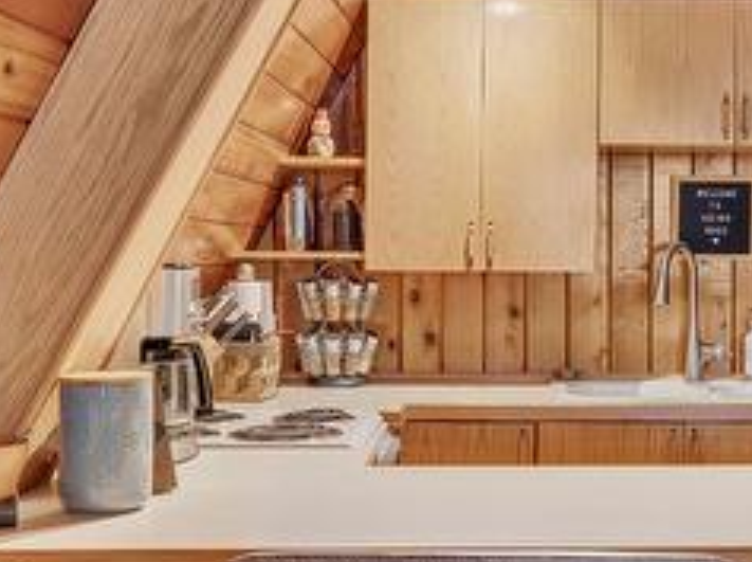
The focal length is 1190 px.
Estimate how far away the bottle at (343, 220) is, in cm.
394.3
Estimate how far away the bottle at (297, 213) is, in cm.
391.2
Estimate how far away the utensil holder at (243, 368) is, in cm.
334.8
